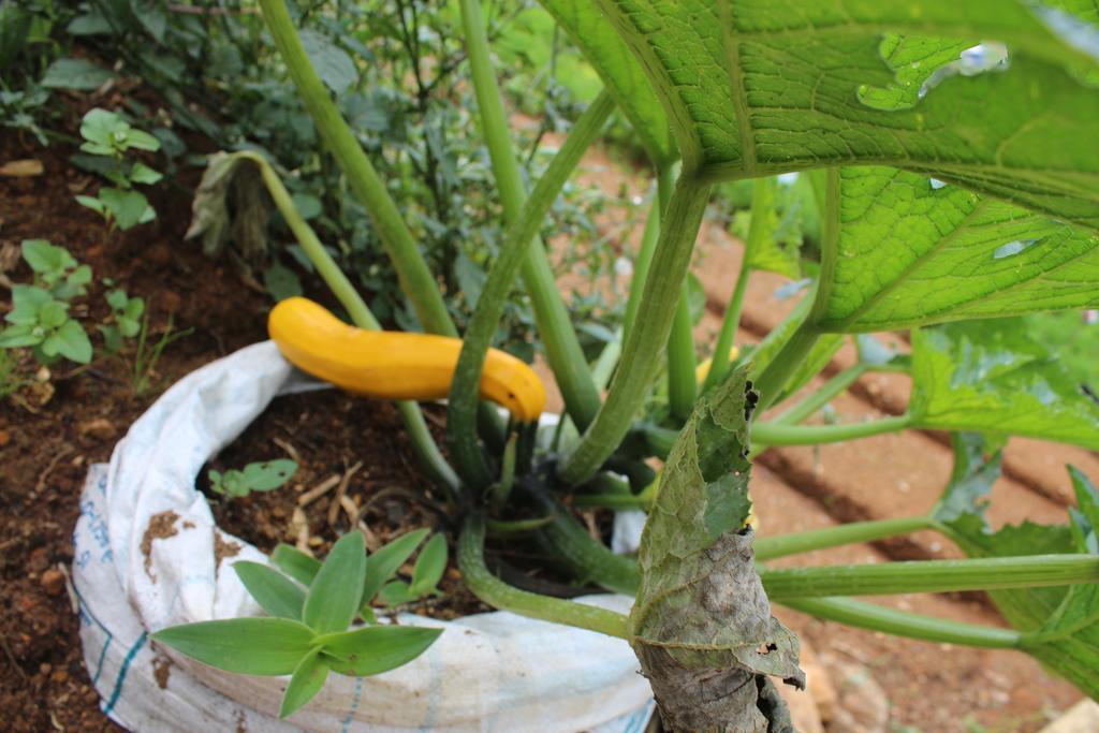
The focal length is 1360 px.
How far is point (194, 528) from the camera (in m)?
0.766
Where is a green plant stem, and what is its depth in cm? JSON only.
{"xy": [499, 292], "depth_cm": 80.3}
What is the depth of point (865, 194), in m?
0.691
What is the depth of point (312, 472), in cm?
88.9
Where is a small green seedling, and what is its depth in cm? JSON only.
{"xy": [305, 622], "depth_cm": 69.9}
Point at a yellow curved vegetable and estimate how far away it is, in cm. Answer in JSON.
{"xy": [395, 360], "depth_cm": 87.2}
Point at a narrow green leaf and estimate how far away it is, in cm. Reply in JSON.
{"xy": [242, 644], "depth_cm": 67.5}
